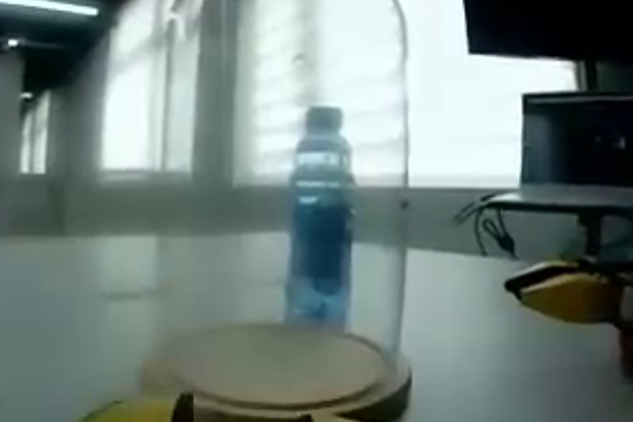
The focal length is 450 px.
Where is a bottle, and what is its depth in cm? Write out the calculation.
Pixel: (320, 181)
Endpoints: (317, 321), (325, 107)
Size in the image = sqrt((325 - 317)^2 + (321 - 107)^2) = 214 px
Physical size ≈ 12.3 cm
Depth = focal length * physical size / size in the image = 450 * 12.3 / 214 = 25.9 cm
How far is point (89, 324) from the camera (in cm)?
37.8
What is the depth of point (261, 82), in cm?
24.8
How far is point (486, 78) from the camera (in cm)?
129.4
